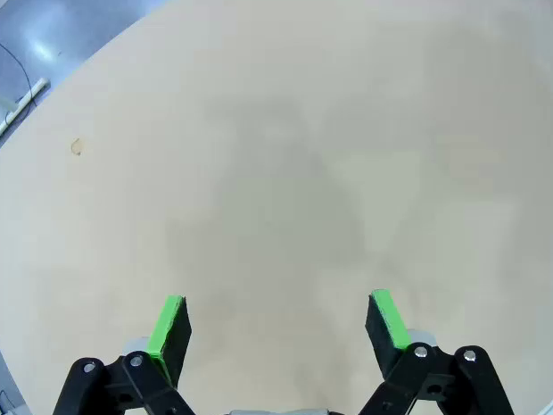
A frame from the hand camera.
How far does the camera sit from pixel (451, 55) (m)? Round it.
It's roughly 0.26 meters from the lens.
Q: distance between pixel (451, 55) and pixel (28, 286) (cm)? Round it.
51 centimeters
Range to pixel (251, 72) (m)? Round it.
Somewhere near 0.28 meters.
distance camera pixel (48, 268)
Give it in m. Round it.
Somewhere near 0.28 meters.
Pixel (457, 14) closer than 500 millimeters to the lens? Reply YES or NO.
YES
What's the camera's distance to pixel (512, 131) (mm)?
Close to 242 millimeters.
